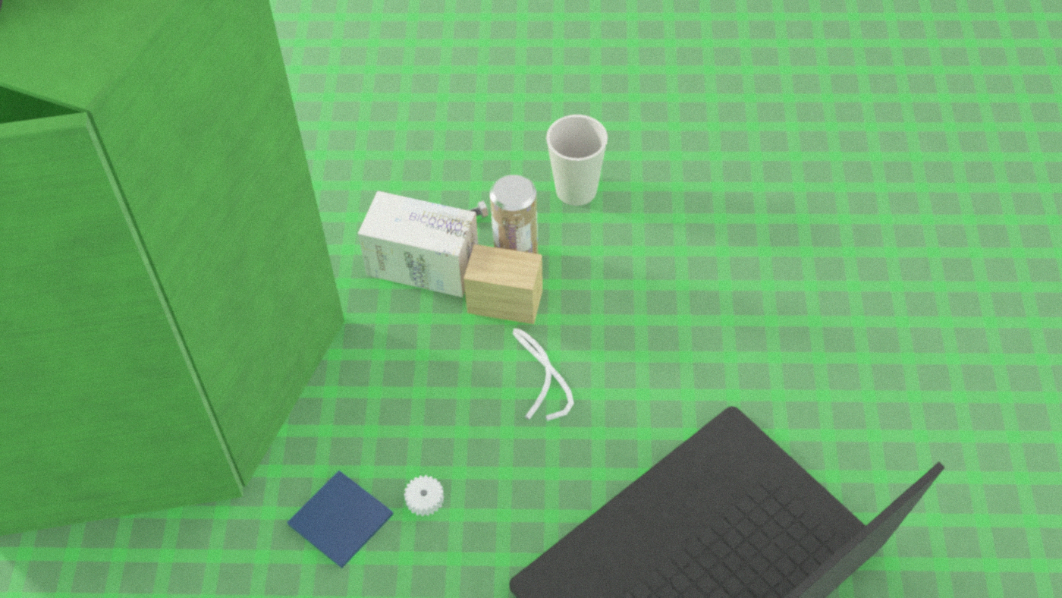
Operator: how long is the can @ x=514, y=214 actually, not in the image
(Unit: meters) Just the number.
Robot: 0.1
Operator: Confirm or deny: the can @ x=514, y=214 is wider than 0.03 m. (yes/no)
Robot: yes
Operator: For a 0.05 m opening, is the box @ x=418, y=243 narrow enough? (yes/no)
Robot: no
